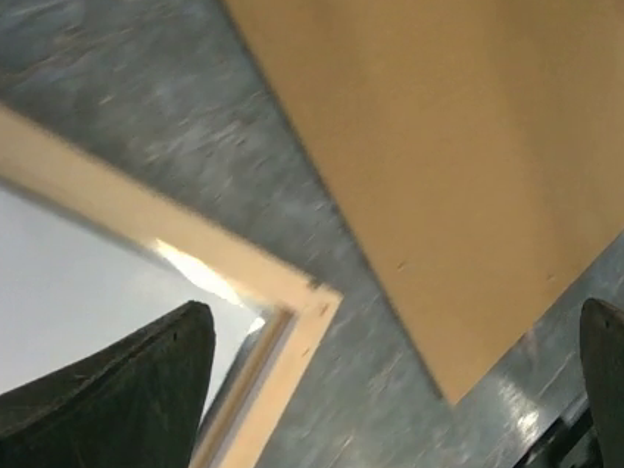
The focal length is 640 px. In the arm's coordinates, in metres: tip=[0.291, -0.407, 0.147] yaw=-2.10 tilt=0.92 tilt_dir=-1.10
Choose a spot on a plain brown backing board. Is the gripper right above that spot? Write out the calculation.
Plain brown backing board: at (502, 94)
Spot straight below the gripper: (223, 250)
Offset right in the image ≈ 0.160 m
Offset up in the image ≈ 0.063 m
Image right, in the arm's axes = (cos(yaw), sin(yaw)) = (cos(-2.10), sin(-2.10)) = (-0.505, -0.863)
Image up, in the arm's axes = (-sin(yaw), cos(yaw)) = (0.863, -0.505)
Move = offset right * image right + offset up * image up = 0.160 * (-0.505, -0.863) + 0.063 * (0.863, -0.505) = (-0.026, -0.170) m
Goal = tip + move = (0.291, -0.407) + (-0.026, -0.170) = (0.265, -0.577) m
Distance to move = sqrt((-0.026)^2 + (-0.170)^2) = 0.172 m
Lined up (within 0.02 m)? 0.172 >= 0.02, so no
